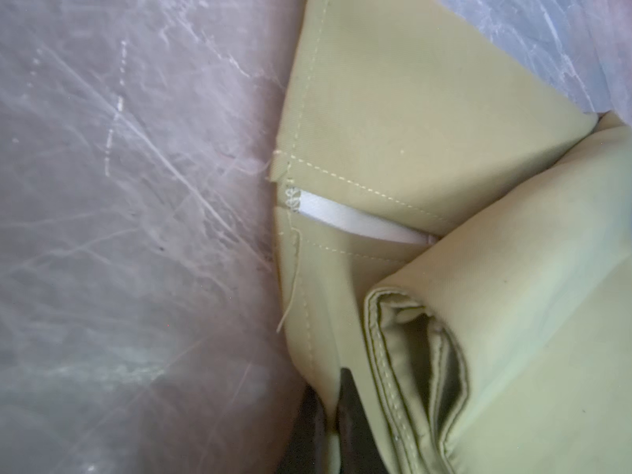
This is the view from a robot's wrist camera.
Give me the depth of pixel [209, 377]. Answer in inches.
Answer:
3.5 inches
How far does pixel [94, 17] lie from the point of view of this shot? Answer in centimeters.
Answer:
8.4 centimeters
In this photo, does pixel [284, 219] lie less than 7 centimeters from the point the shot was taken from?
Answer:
no
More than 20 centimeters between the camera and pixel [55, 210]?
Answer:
no
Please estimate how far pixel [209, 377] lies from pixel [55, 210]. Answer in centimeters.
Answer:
6.3 centimeters
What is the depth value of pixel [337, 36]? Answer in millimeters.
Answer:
97 millimeters
